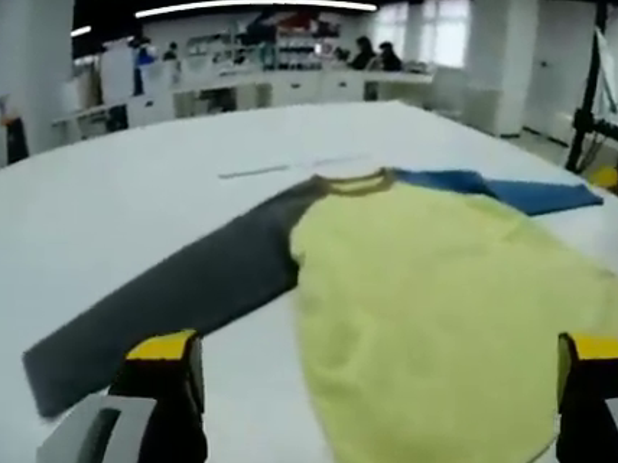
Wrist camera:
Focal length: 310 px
What's the depth to point (146,91)? Reply in plain English.
193.2 centimeters, roughly.
Depth reading at point (552,322)? Reply in plain English.
Around 20.1 centimeters.
what is distance of point (205,108) to the camera
Reply in plain English.
Close to 435.2 centimeters.
Need the farther of point (423,401) and point (533,55) from the camera. Reply in plain English.
Point (533,55) lies farther out.
Does point (238,214) fall at a range of less than 20 centimeters from the camera?
No
